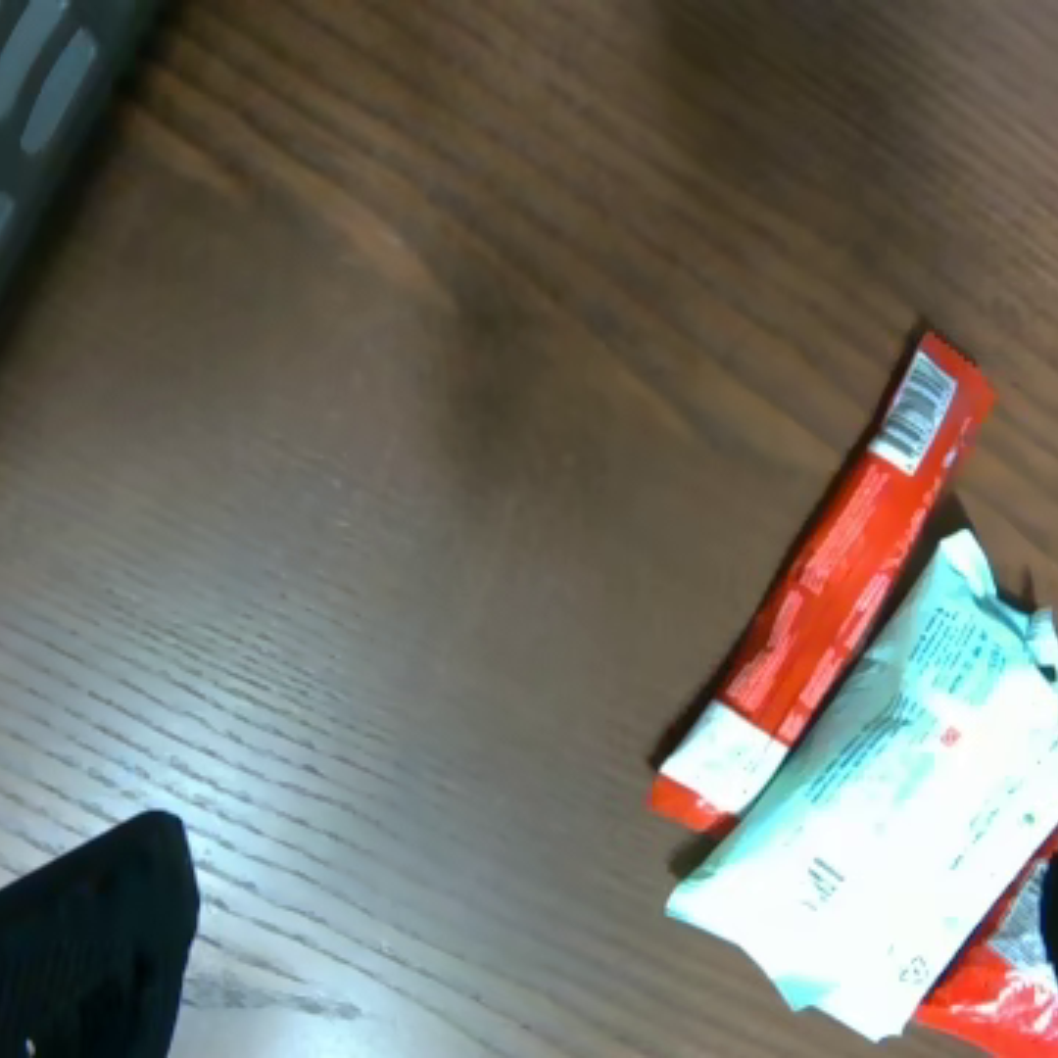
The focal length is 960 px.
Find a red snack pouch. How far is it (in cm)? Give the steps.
Pixel: (824, 603)
Edges: (689, 824), (968, 364)
Span in the image = sqrt((968 - 689)^2 + (824 - 364)^2) = 538 px
Real span: about 15.4 cm
Depth = focal length * real span / span in the image = 960 * 15.4 / 538 = 27.5 cm
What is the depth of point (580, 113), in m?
0.258
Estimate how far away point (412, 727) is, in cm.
25.8
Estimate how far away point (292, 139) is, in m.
0.245
